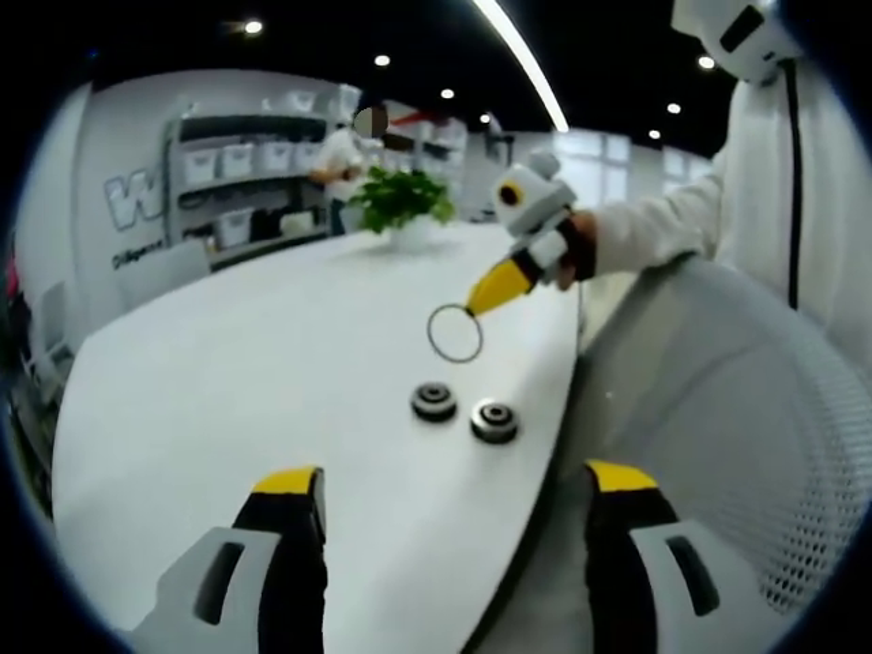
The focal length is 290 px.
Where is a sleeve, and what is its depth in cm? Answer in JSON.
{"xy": [646, 232], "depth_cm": 24.6}
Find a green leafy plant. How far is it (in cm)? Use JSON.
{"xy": [391, 198], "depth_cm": 83.7}
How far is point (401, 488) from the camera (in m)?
0.196
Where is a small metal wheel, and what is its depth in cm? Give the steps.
Location: (433, 405)
Edges: (410, 403), (455, 403)
Apparent size = 455 − 410 = 45 px
Physical size ≈ 4.1 cm
Distance from the camera = focal length × physical size ÷ apparent size = 290 × 4.1 ÷ 45 = 26.4 cm
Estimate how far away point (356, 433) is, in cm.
24.4
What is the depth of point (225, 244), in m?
1.715
